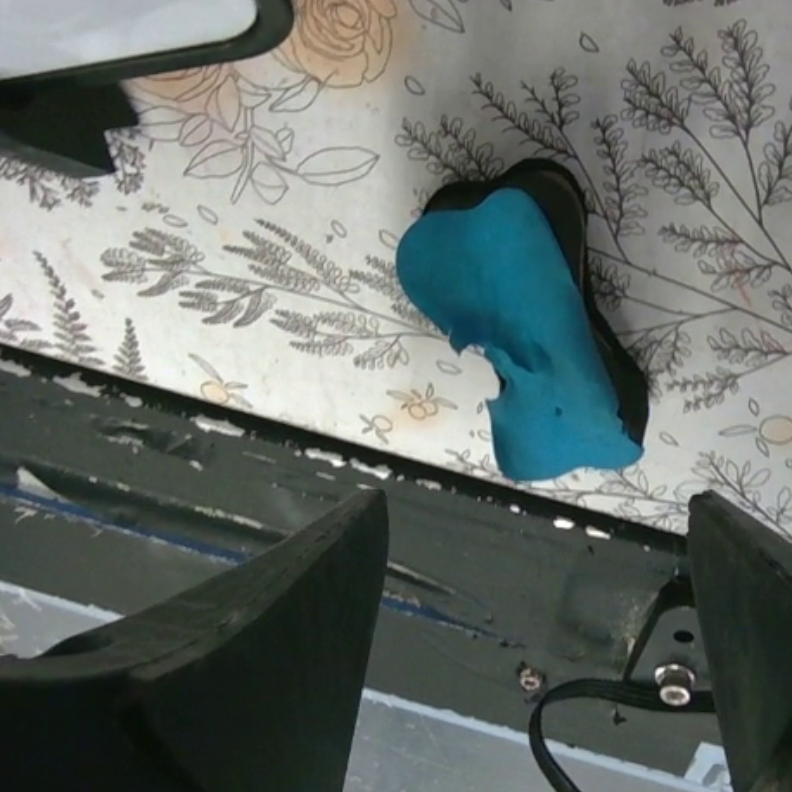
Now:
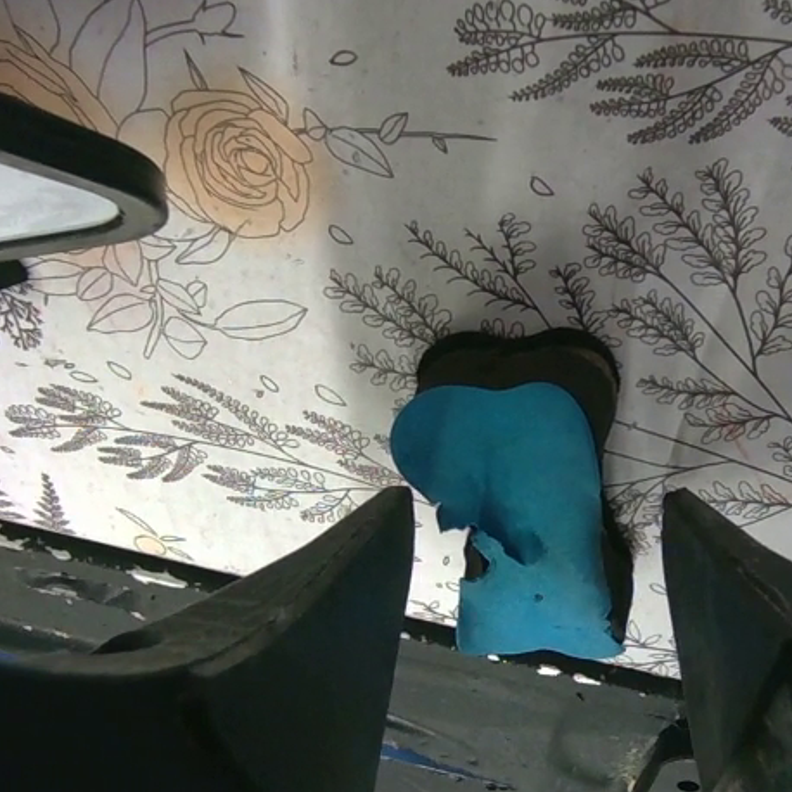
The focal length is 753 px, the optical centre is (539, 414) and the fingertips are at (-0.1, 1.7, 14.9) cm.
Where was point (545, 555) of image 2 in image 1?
[550, 363]
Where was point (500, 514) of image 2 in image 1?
[503, 327]
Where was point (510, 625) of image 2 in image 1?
[540, 444]
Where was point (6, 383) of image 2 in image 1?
[105, 227]
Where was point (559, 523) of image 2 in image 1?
[556, 327]
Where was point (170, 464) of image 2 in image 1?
[242, 309]
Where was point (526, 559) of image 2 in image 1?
[534, 367]
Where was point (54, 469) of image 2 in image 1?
[137, 314]
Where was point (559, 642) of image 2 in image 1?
[585, 455]
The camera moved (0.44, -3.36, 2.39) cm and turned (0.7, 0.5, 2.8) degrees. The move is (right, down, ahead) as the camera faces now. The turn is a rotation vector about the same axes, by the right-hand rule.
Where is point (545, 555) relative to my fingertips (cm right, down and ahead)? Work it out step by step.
In image 1: (550, 363)
Lens distortion: small
With the camera's turn undone = (550, 363) rotated by (-0.7, -0.5, -2.8) degrees = (541, 372)
Shift in y = 372 − 555 = -183 px
Pixels from centre = 372 − 414 = -42 px
Depth = (focal length × move down − pixels from centre × move ahead) ÷ shift = (753 × (-3.36) − (-42) × 2.39) ÷ (-183) = (-2530.08 − (-100.38)) ÷ (-183) = -2429.7 ÷ (-183) = 13.3 cm
Right of the camera = (x − centre x) × depth ÷ focal length = (545 − 539) × 13.3 ÷ 753 = 0.1 cm
Down from the camera = (y − centre y) × depth ÷ focal length = (555 − 414) × 13.3 ÷ 753 = 2.5 cm
From the fingertips = (right, down, depth) − fingertips = (0.1, 2.5, 13.3) − (-0.1, 1.7, 14.9) = (0.2, 0.8, -1.6) cm
Between the fingers? yes
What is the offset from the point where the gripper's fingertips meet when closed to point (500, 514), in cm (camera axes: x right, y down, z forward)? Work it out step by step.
In image 1: (503, 327)
Lens distortion: small
With the camera's turn undone = (503, 327) rotated by (-0.7, -0.5, -2.8) degrees = (492, 338)
Shift in y = 338 − 514 = -176 px
Pixels from centre = 338 − 414 = -76 px
Depth = (focal length × move down − pixels from centre × move ahead) ÷ shift = (753 × (-3.36) − (-76) × 2.39) ÷ (-176) = (-2530.08 − (-181.64)) ÷ (-176) = -2348.44 ÷ (-176) = 13.3 cm
Right of the camera = (x − centre x) × depth ÷ focal length = (500 − 539) × 13.3 ÷ 753 = -0.7 cm
Down from the camera = (y − centre y) × depth ÷ focal length = (514 − 414) × 13.3 ÷ 753 = 1.8 cm
From the fingertips = (right, down, depth) − fingertips = (-0.7, 1.8, 13.3) − (-0.1, 1.7, 14.9) = (-0.6, 0.1, -1.6) cm
Between the fingers? maybe
